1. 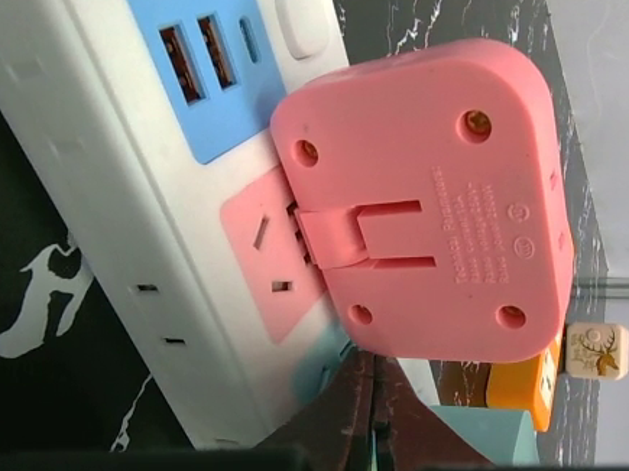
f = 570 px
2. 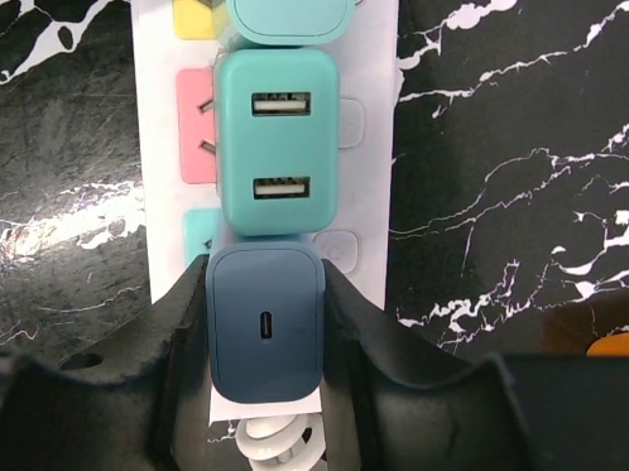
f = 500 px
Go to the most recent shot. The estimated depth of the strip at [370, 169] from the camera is 157mm.
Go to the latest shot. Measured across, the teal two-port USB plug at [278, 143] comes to 28mm.
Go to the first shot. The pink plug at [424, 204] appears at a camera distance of 111mm.
